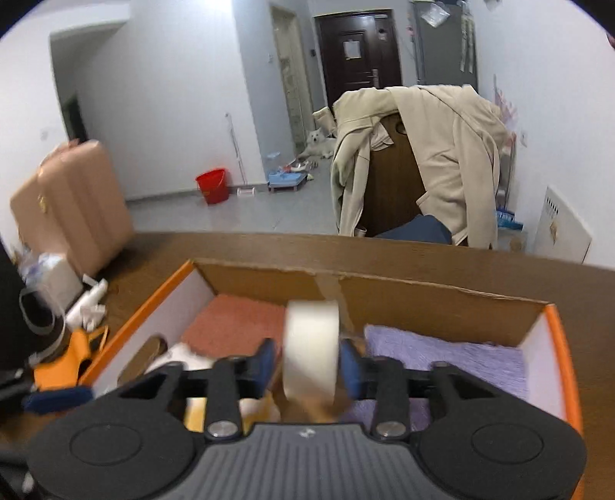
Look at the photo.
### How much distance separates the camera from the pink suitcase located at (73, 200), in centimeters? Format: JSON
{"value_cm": 33.2}

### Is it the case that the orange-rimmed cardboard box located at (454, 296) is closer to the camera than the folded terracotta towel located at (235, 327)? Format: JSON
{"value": true}

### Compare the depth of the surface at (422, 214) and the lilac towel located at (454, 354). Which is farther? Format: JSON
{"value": "surface at (422, 214)"}

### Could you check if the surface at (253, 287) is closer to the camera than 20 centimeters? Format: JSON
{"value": false}

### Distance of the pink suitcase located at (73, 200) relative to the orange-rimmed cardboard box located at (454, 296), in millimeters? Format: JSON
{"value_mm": 528}

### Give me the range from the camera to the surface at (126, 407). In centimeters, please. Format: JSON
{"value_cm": 5.5}

